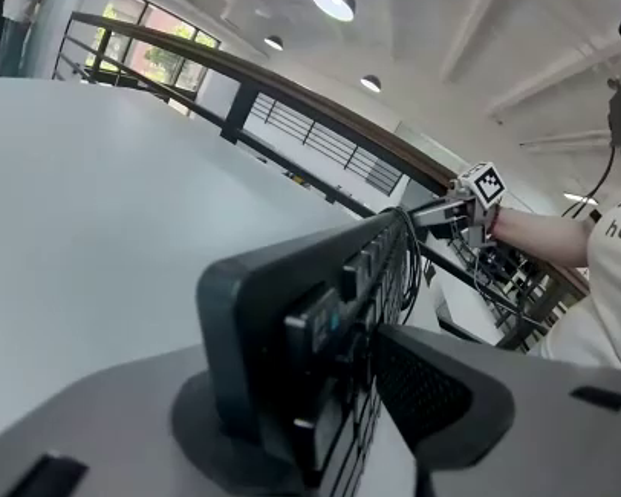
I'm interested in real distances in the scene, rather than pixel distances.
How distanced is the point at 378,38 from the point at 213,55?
553.3 centimetres

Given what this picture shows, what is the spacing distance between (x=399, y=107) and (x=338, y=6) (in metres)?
4.472

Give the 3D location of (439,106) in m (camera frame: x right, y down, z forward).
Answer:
(3.378, -3.725, 4.828)

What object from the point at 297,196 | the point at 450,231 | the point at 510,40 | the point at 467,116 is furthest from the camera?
the point at 467,116

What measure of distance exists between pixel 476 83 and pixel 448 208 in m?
5.918

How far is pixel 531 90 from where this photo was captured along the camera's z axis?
2418 millimetres

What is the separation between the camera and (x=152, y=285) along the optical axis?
19.2cm

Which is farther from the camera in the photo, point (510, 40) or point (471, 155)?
point (471, 155)

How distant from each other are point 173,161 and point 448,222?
514 mm

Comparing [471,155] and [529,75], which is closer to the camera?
[529,75]

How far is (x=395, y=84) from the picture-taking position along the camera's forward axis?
16.196 ft

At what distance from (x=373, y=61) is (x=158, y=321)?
685.7 cm

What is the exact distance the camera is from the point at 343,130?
620 mm

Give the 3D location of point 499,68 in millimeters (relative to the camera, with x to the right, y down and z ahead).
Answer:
(3516, -3338, 2701)

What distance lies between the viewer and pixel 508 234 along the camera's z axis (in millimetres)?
361

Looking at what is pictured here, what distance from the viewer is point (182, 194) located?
31.3 centimetres

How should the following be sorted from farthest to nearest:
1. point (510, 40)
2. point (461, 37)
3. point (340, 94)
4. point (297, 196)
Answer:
1. point (340, 94)
2. point (461, 37)
3. point (510, 40)
4. point (297, 196)

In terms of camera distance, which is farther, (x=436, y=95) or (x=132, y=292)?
(x=436, y=95)

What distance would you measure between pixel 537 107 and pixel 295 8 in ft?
18.923

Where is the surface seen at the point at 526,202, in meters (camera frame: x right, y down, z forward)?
(6.043, -1.120, 4.803)

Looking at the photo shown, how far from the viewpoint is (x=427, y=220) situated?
1.272 feet

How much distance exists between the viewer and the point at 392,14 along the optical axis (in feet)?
9.402

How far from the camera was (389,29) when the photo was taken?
3.376 m
